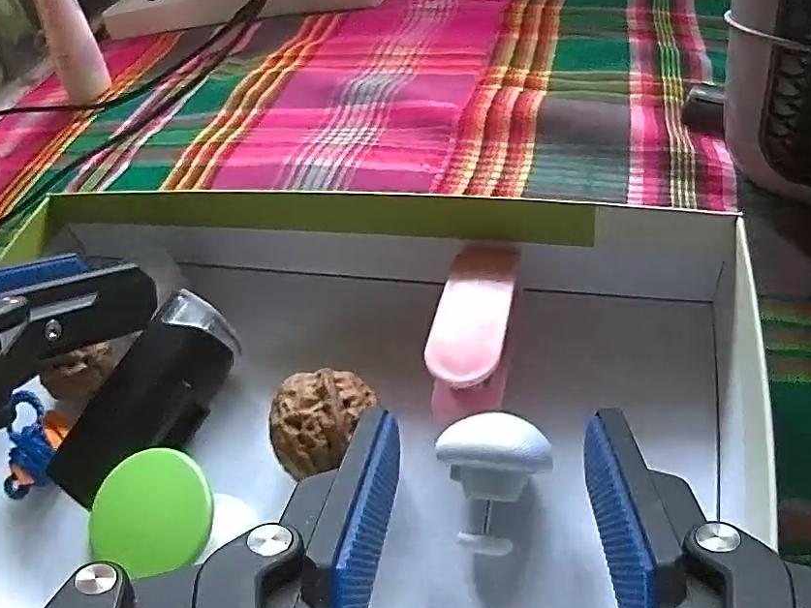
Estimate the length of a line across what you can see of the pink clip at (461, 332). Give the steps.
Actual span ≈ 1.7 cm
Opposite edges: (431, 329), (505, 337)
Span in the image = √((505 − 431)² + (337 − 329)²) = 74 px
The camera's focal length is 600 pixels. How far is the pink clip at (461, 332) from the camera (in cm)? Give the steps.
Depth = focal length × actual span ÷ span in the image = 600 × 1.7 ÷ 74 = 13.8 cm
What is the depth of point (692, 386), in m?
0.149
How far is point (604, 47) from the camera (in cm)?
27.7
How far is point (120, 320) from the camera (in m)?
0.140
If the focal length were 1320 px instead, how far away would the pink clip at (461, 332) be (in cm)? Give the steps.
Depth = focal length × actual span ÷ span in the image = 1320 × 1.7 ÷ 74 = 30.3 cm
